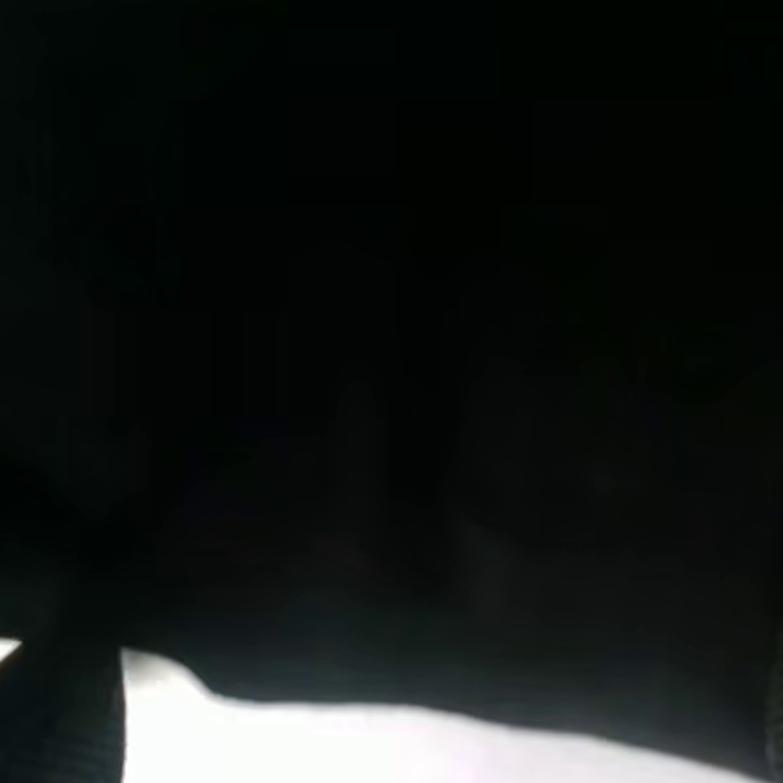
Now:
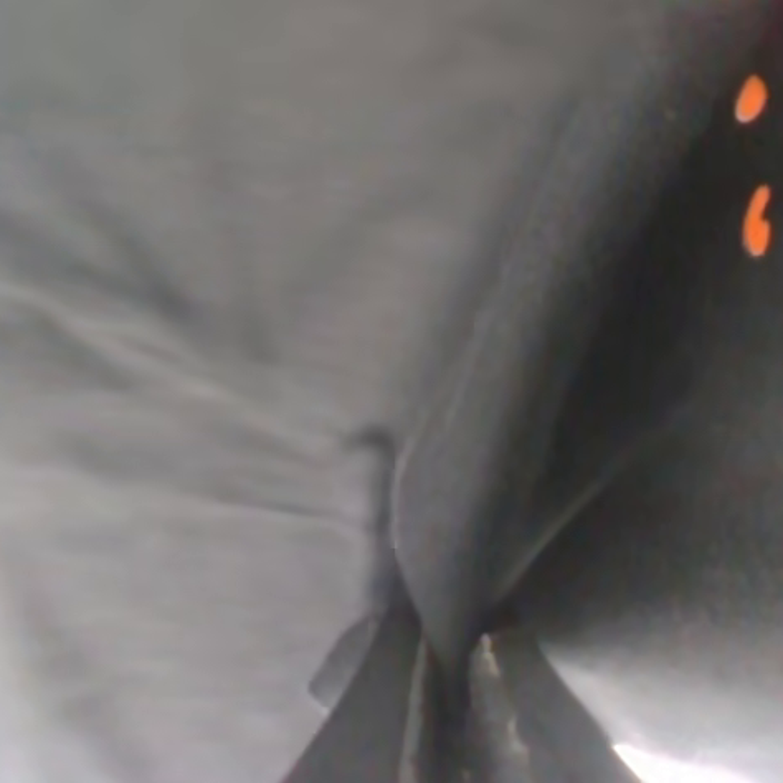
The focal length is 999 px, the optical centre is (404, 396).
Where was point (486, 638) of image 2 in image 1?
on the gripper
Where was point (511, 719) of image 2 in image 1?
on the gripper
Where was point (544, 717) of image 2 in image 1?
on the gripper
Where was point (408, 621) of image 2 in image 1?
on the gripper
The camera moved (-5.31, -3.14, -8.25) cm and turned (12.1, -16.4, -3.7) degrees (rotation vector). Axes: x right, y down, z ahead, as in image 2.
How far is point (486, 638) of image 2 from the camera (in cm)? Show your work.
Same point in image 1: it moves with the camera, so can't triangulate
Depth ≈ 10.9 cm
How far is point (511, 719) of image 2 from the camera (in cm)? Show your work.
Same point in image 1: it moves with the camera, so can't triangulate
Depth ≈ 9.5 cm
